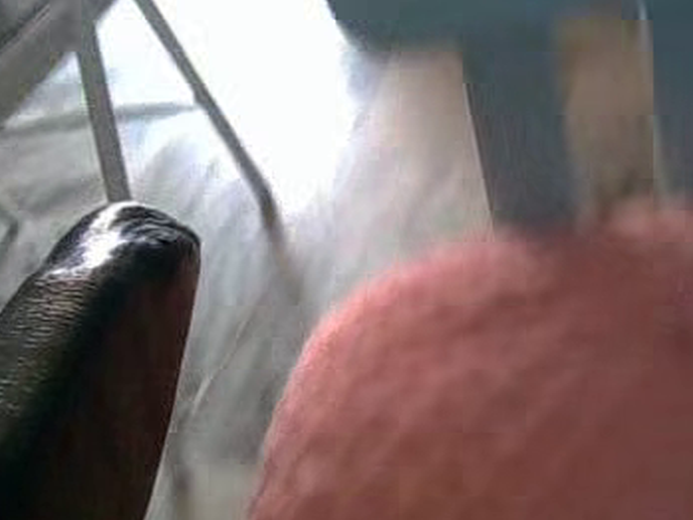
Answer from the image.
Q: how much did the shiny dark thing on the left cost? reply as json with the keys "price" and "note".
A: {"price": null, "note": "can't tell the price from a photo"}
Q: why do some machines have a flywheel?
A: a flywheel stores spinning energy so the machine runs more smoothly.
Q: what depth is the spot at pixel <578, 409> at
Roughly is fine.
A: about 31 cm
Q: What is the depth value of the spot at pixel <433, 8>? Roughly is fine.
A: about 36 cm
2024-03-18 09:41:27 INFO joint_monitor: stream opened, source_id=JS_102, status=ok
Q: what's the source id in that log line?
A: the source id is JS_102.
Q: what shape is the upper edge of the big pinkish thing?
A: it's rounded, curving over like a dome.
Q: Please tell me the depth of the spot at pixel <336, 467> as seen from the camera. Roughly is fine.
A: about 33 cm
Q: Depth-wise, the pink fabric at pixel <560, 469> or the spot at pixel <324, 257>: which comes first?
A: the pink fabric at pixel <560, 469>
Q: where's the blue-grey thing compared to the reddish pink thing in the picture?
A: just above it, at the top right
